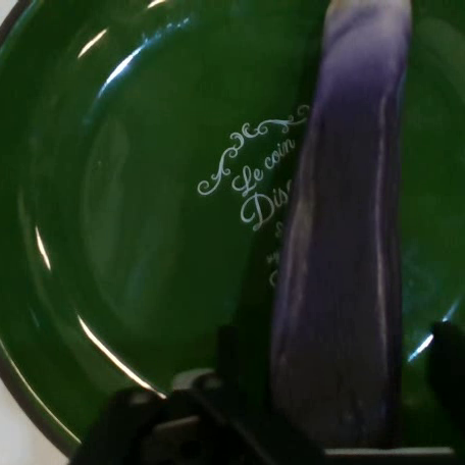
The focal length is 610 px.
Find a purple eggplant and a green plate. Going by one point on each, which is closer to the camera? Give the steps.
Purple eggplant: at (337, 321), depth ≈ 18.0 cm
Green plate: at (116, 213), depth ≈ 23.2 cm
Comparison: 18.0 < 23.2
Answer: purple eggplant
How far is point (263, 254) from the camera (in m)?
0.229
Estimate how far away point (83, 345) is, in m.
0.220
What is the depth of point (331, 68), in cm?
21.1
